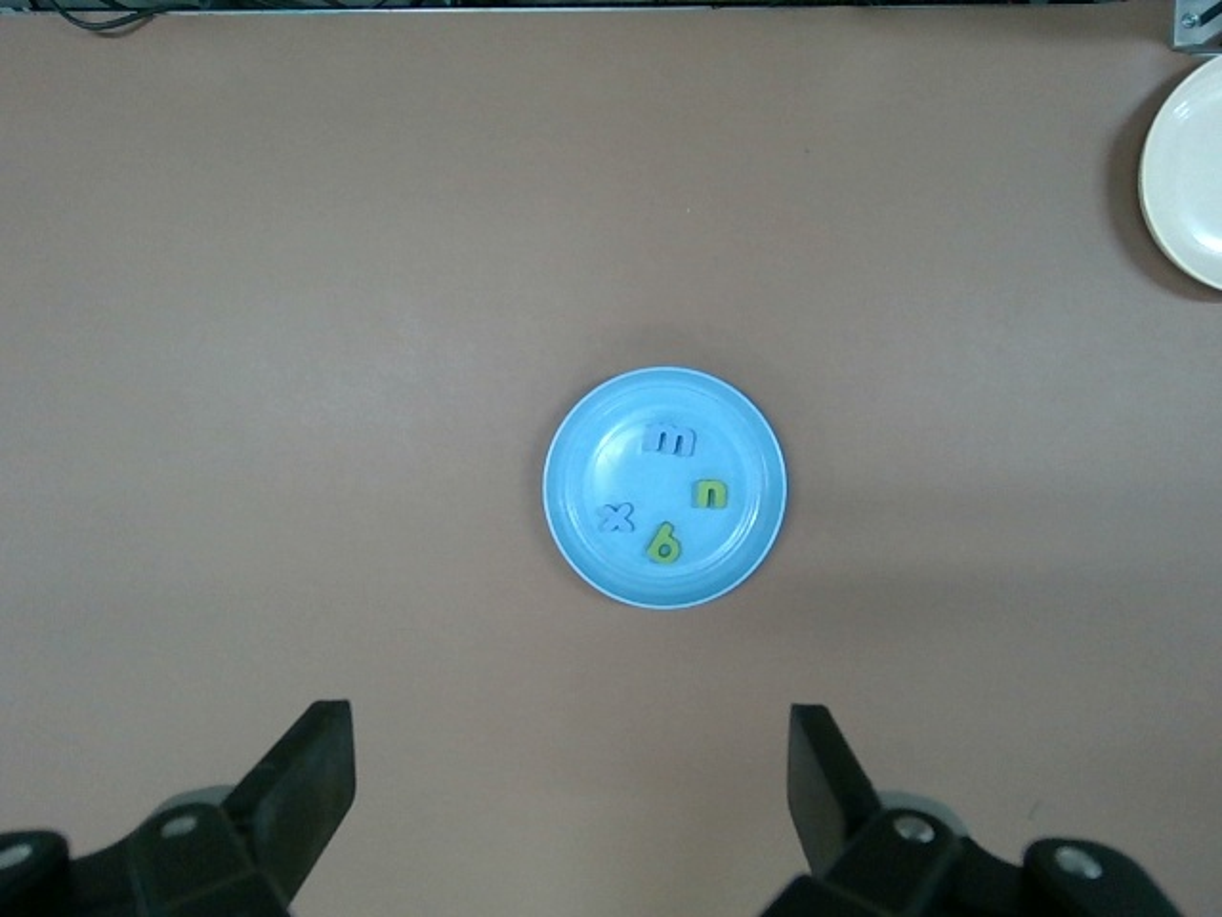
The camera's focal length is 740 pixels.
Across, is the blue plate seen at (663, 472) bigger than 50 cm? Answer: No.
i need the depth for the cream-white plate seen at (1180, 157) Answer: 60.7 cm.
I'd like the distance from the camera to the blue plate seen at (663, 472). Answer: 62.9 cm.
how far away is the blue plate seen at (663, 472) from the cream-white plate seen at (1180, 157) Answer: 50.1 cm.
